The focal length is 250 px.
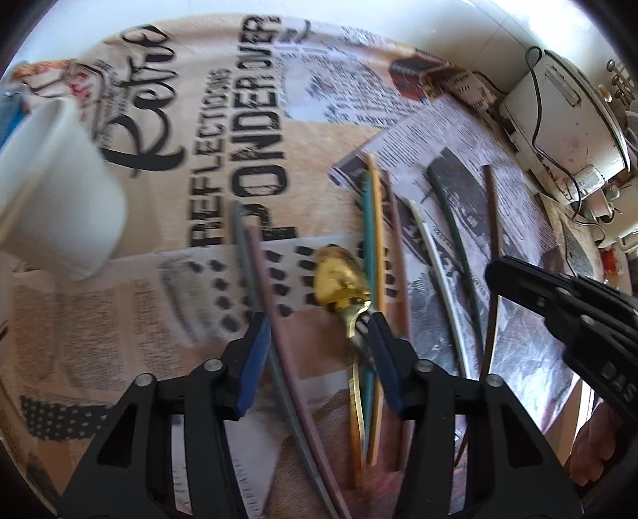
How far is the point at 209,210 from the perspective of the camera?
0.146 meters

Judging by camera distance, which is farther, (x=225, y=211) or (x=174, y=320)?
(x=225, y=211)

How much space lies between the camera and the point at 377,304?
0.149m

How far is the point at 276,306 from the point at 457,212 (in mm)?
176

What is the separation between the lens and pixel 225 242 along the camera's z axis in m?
0.142

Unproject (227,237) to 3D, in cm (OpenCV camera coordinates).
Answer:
(-5.7, -1.2, 14.3)

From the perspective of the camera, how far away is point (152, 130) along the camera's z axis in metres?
0.154

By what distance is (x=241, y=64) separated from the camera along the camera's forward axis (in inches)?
7.96

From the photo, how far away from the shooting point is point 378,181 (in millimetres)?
180

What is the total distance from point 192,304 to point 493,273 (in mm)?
171

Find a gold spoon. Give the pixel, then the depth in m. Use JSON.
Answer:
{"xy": [339, 276], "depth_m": 0.146}

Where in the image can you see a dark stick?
(493,240)

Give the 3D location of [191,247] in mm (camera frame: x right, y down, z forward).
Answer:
(-79, -6, 136)

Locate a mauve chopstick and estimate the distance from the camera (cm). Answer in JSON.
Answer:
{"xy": [275, 319], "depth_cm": 13.4}

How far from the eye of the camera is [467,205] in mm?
204

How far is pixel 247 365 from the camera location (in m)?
0.079

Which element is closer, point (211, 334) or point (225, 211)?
point (211, 334)

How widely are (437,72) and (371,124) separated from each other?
21.5 cm

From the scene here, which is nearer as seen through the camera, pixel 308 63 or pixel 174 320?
pixel 174 320

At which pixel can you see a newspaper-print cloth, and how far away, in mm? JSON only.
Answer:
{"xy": [255, 132], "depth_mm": 174}

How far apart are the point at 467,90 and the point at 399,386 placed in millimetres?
417
